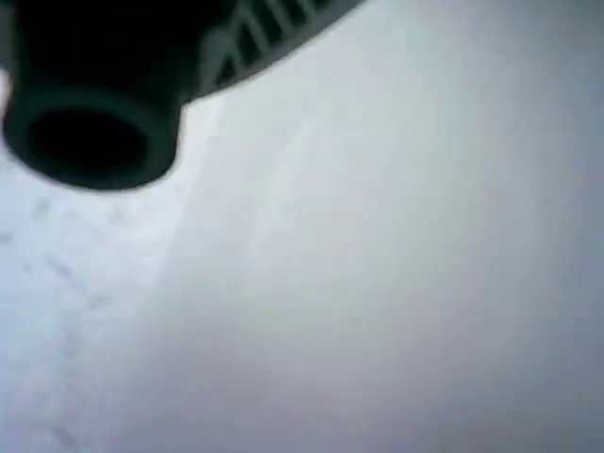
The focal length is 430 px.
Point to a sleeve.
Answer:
[93, 133]

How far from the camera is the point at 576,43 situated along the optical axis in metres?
0.198

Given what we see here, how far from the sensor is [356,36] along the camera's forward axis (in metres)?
0.190

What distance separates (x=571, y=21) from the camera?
0.645 ft
